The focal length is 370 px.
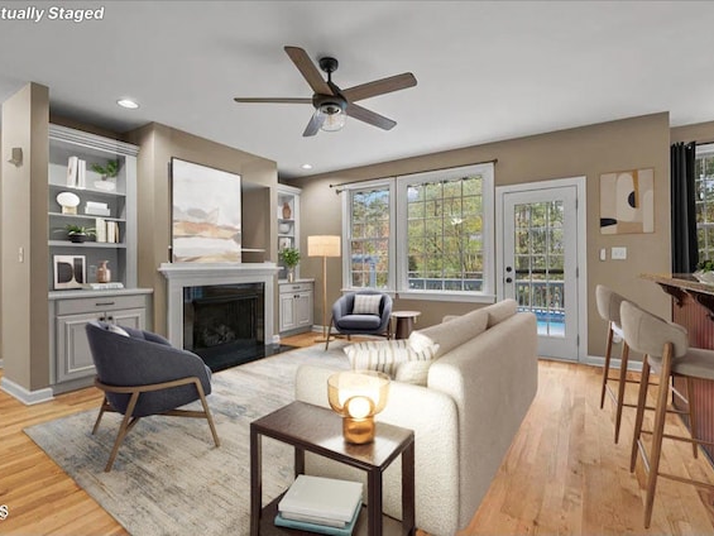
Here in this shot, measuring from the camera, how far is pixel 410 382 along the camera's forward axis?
161 centimetres

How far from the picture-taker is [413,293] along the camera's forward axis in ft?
17.4

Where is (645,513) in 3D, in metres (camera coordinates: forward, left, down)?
(1.57, -1.25, 1.07)

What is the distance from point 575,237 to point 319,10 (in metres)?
3.48

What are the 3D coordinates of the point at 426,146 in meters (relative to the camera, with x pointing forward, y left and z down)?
(4.81, -0.91, -1.59)

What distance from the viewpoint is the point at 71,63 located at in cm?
288

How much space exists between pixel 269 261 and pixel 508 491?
4.33 meters

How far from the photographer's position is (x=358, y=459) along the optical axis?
3.79ft

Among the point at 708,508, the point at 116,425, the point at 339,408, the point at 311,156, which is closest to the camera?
the point at 339,408

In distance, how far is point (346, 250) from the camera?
235 inches

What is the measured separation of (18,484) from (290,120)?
3500 mm

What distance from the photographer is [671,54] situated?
263cm

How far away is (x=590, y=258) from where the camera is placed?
4025 millimetres

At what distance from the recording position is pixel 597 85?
3114 mm

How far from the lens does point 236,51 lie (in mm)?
2669

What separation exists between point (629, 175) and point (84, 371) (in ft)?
18.7

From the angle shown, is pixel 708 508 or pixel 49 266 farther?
pixel 49 266

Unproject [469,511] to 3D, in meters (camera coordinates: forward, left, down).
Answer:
(1.52, -0.47, 1.00)

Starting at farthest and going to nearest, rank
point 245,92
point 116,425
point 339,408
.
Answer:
1. point 245,92
2. point 116,425
3. point 339,408

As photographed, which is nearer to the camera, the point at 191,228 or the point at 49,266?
the point at 49,266

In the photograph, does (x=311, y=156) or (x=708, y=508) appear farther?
(x=311, y=156)

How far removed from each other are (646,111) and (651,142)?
31cm

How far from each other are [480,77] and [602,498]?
116 inches
